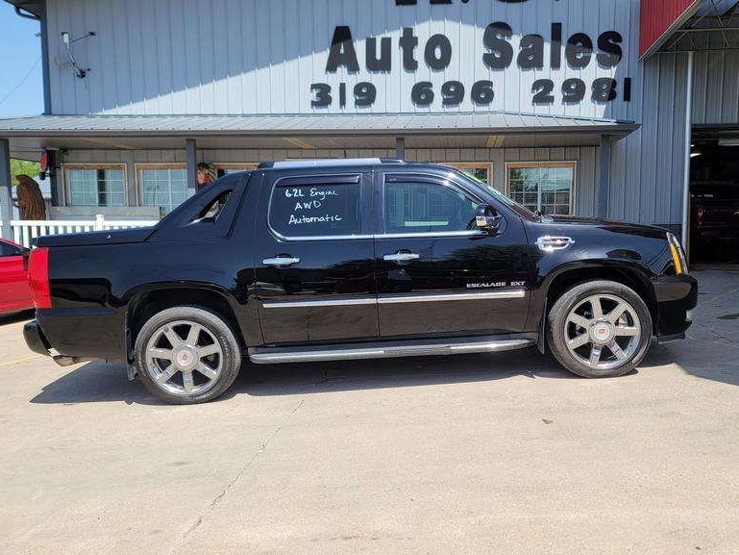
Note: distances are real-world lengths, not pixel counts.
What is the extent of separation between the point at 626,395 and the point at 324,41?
1174cm

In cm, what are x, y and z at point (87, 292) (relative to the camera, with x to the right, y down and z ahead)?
(-216, 12, 485)

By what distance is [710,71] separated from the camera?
41.9 feet

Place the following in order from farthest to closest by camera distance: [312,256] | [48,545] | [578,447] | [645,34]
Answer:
1. [645,34]
2. [312,256]
3. [578,447]
4. [48,545]

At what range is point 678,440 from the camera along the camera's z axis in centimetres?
358

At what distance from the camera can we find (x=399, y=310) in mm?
4827

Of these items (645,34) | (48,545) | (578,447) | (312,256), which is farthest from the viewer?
(645,34)

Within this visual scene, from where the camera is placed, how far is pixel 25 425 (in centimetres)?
469

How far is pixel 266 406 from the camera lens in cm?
474

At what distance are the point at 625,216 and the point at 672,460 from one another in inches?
442

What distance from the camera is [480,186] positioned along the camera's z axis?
5040 millimetres

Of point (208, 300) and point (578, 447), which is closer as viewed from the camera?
point (578, 447)

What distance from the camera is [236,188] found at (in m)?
5.02

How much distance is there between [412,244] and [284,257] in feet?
3.31

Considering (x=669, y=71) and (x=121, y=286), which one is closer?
(x=121, y=286)

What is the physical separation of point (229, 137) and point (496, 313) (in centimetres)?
918

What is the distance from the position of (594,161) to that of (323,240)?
10758 millimetres

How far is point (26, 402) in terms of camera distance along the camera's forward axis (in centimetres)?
530

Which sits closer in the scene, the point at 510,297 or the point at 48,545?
the point at 48,545

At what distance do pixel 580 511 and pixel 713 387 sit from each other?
243 cm

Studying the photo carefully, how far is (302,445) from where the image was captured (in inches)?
153

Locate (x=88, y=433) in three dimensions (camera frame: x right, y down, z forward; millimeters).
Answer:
(-1965, 1095, 4417)

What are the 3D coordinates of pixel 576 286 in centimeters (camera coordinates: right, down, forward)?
(171, 7, 490)
